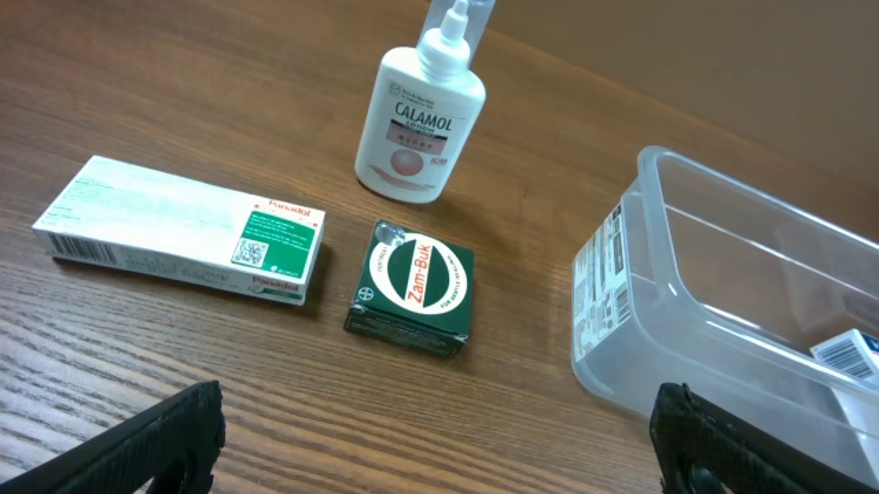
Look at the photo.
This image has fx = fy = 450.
**Question:** 4 cm wide hole, the small green Zam-Buk box pass or not
**Answer:** No.

**Question:** Planning a pinch grasp on the white-and-green carton at pixel column 139, row 220: how wide is it?
**Answer:** Somewhere near 5.1 cm.

**Question:** depth of the Calamol bottle
**Answer:** 24.3 cm, roughly.

**Question:** How far is it from the small green Zam-Buk box at pixel column 414, row 295 over to the Calamol bottle at pixel column 429, row 93?
**Answer:** Straight line: 11.0 cm.

